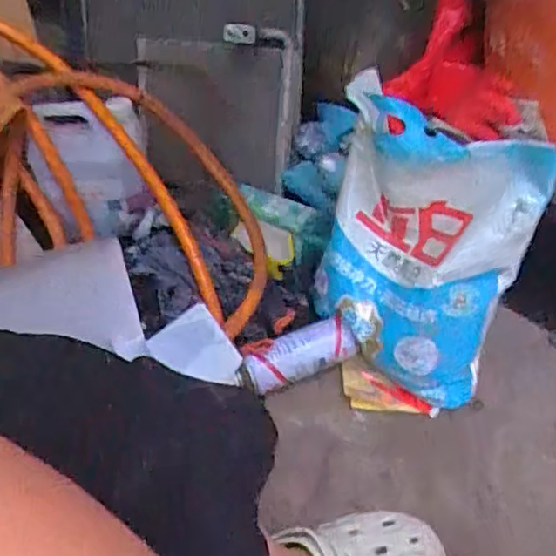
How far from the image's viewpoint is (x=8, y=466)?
0.21 m

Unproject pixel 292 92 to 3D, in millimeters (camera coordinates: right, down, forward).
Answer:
(24, -313, 1069)

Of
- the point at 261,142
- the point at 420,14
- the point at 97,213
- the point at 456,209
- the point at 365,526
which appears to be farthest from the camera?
the point at 261,142

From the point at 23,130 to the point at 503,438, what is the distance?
0.78 meters

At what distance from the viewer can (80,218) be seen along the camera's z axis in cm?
104.2

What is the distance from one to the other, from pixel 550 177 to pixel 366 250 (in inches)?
10.14

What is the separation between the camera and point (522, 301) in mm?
905

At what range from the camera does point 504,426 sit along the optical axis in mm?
804

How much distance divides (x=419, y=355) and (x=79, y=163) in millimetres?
598

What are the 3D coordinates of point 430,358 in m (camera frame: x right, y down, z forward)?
(0.193, 0.102, 0.795)

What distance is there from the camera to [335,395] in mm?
844

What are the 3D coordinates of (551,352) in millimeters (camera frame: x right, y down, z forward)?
(388, 106, 893)

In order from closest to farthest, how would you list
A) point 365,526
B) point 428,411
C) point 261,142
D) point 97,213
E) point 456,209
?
point 365,526, point 456,209, point 428,411, point 97,213, point 261,142

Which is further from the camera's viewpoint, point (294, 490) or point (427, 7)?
point (427, 7)

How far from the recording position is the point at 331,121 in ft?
3.51

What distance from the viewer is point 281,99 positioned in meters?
1.09

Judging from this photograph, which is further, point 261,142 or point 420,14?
point 261,142

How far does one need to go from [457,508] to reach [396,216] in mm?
354

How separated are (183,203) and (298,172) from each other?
213 millimetres

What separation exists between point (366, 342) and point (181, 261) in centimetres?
27.0

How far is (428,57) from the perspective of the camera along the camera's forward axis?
1.07m

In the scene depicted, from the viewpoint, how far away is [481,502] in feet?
2.38

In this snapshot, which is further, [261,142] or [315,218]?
[261,142]
